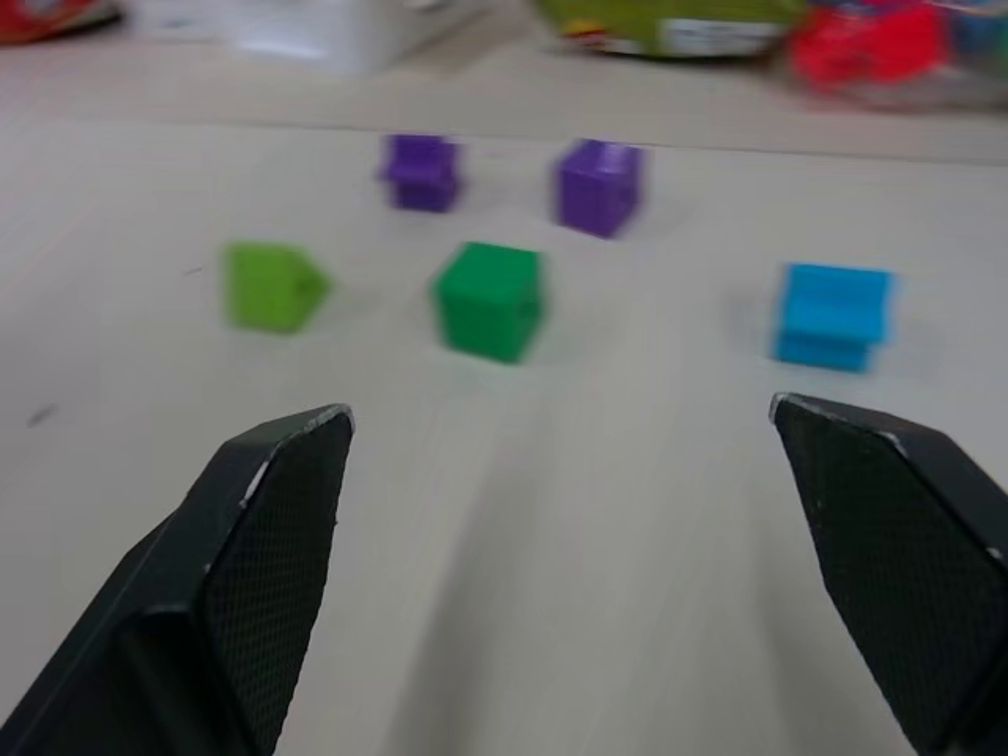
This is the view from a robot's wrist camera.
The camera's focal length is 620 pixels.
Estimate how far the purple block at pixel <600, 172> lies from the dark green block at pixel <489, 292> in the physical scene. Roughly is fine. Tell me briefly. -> ~9 centimetres
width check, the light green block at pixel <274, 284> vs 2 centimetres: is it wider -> yes
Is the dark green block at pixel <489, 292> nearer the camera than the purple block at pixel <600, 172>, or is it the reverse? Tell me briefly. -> Pretty sure it's the dark green block.
